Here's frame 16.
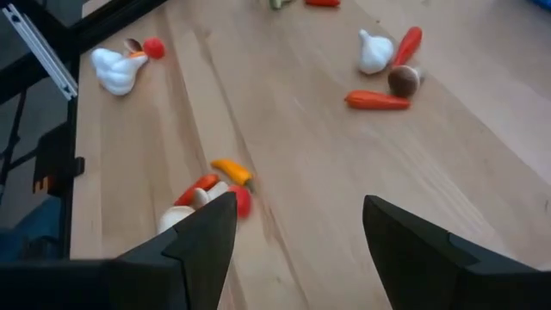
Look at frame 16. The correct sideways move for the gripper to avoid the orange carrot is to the left.
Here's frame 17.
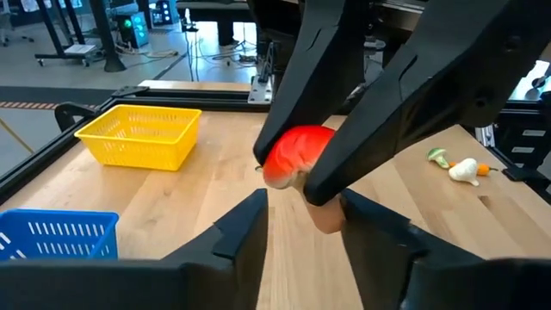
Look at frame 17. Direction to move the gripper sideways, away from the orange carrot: left.
